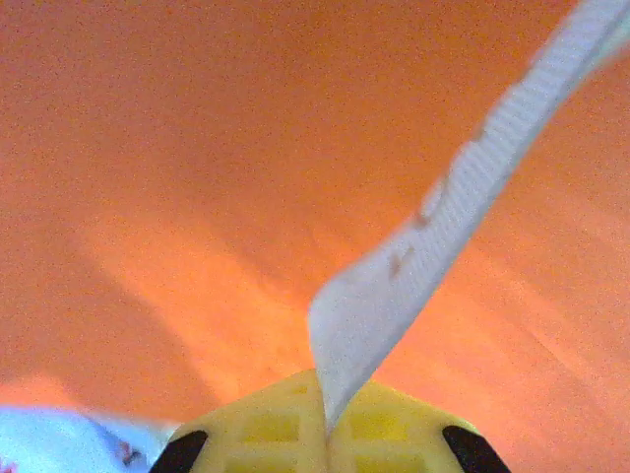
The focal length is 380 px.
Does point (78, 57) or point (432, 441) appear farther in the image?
point (78, 57)

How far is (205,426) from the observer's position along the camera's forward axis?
65mm

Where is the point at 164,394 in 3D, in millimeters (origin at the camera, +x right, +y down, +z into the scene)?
(-59, 61, 148)

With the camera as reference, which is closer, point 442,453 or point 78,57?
point 442,453

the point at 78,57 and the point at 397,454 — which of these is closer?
the point at 397,454

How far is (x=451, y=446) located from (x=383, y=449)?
0.01 meters

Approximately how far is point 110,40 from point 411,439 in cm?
10.0

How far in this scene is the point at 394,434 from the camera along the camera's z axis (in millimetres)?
72

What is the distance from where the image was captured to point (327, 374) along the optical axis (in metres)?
0.09

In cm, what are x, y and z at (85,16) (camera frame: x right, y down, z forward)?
(-5.0, -4.8, 8.2)

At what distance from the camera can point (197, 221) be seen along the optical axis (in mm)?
111

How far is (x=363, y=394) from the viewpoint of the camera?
0.08 m

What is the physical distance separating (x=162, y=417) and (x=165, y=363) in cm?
2.7

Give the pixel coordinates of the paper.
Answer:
(374, 305)

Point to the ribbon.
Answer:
[443,227]

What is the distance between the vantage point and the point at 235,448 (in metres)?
0.06

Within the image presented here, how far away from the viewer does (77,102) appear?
0.09 m

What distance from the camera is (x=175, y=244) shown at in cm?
11.7

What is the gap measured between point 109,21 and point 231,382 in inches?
4.70
